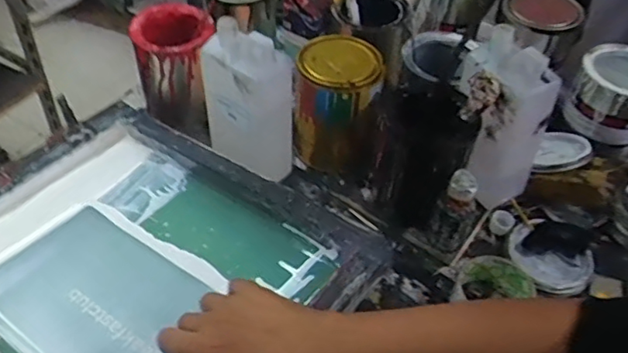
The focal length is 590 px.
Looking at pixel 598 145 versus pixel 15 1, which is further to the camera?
pixel 15 1

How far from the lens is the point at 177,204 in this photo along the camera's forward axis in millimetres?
724

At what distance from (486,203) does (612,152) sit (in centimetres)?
20.5

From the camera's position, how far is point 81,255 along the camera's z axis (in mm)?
678

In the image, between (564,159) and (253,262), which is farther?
(564,159)

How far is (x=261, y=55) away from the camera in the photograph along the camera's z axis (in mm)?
652

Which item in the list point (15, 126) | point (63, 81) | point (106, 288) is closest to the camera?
point (106, 288)

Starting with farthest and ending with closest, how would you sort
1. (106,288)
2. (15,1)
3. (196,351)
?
(15,1) → (106,288) → (196,351)

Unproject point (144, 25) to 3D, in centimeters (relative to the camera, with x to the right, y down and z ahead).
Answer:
(-23.3, -20.7, 81.0)

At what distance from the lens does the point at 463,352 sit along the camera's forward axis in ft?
1.558

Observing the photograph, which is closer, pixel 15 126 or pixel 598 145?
pixel 598 145

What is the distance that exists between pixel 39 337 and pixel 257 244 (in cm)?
24.1

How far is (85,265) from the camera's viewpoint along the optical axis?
66.7cm

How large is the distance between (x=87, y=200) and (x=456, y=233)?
45.6 centimetres

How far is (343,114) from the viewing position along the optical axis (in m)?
0.725

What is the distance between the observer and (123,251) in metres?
0.677

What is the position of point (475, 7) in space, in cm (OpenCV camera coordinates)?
(24.7, -25.9, 90.0)

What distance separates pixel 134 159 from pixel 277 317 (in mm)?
402

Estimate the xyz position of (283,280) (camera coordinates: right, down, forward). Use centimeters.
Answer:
(-3.3, 11.4, 64.3)

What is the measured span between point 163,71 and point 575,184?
55.3 cm

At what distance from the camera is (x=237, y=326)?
46.4 cm

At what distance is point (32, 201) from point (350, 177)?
404 millimetres

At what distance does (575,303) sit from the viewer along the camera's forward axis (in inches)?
18.63
